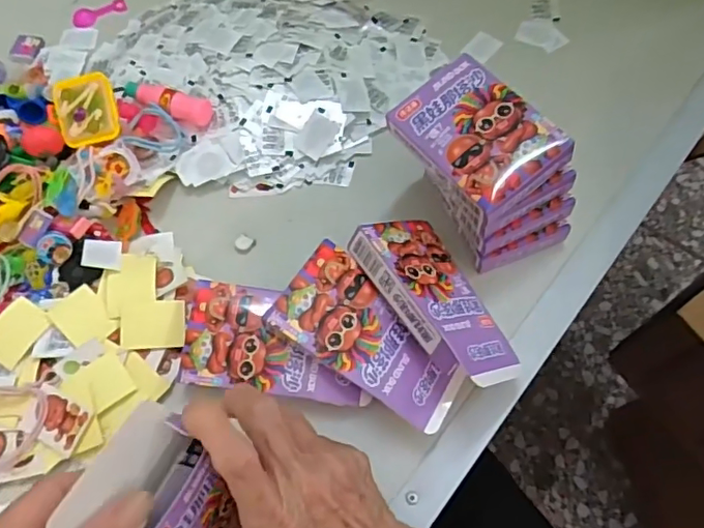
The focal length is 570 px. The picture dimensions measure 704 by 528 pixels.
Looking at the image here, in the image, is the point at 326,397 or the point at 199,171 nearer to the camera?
the point at 326,397

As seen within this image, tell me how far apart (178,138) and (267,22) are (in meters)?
0.120

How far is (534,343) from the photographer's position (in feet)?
1.224

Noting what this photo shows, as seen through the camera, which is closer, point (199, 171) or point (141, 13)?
point (199, 171)

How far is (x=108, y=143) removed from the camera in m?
0.412

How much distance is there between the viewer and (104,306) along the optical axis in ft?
1.233

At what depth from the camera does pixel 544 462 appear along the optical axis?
3.095 feet

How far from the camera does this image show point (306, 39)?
0.454 meters

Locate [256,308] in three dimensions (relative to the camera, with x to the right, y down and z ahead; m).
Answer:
(-0.061, 0.028, 0.366)

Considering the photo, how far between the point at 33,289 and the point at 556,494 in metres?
0.842

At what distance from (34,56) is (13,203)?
0.534 feet

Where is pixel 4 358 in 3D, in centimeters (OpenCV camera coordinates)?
(-21.8, 5.9, 36.3)

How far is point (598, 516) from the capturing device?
0.913 meters

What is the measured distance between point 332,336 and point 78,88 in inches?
10.16

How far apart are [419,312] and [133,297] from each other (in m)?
0.189

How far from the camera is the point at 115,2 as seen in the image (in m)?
0.519

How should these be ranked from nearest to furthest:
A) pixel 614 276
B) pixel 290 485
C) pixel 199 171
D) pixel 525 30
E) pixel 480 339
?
pixel 290 485
pixel 480 339
pixel 199 171
pixel 525 30
pixel 614 276

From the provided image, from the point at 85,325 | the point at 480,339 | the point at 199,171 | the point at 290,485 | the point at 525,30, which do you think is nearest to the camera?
the point at 290,485

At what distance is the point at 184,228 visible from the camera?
1.378 feet

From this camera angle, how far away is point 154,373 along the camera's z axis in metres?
0.369

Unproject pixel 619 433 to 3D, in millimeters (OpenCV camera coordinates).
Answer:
(454, 287, 967)

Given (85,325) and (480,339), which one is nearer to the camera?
(480,339)

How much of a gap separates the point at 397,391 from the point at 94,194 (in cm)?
24.6
